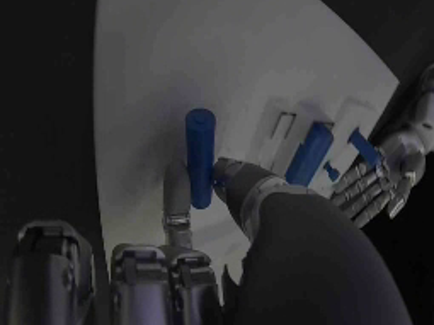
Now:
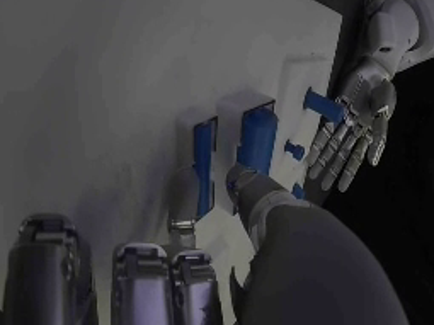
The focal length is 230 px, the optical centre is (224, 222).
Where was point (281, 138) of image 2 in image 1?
[327, 156]
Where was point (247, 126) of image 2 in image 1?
[312, 133]
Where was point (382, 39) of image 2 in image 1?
[426, 116]
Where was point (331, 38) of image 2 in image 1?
[384, 96]
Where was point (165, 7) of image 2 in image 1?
[290, 21]
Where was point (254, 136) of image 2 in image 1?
[314, 142]
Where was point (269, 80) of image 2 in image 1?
[330, 107]
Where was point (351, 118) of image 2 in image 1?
[381, 170]
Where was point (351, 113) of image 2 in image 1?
[383, 166]
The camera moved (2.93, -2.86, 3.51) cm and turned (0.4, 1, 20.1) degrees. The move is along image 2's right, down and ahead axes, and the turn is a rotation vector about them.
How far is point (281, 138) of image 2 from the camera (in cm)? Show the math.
In image 1: (327, 156)
Lens distortion: too large to triangulate
Estimated depth ≈ 22.7 cm
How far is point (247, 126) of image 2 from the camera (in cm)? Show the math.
In image 1: (312, 133)
Lens distortion: too large to triangulate
Estimated depth ≈ 13.7 cm
